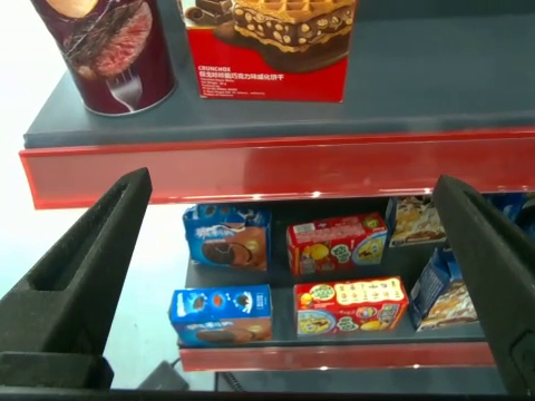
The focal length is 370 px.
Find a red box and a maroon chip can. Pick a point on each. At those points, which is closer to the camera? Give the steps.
Red box: pixel (341, 306), depth ≈ 46.2 cm
Maroon chip can: pixel (108, 32), depth ≈ 19.4 cm
Compare the depths: 19.4 < 46.2
Closer to the camera: maroon chip can
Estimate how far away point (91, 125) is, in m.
0.222
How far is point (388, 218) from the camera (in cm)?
55.9
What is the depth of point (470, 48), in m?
0.270
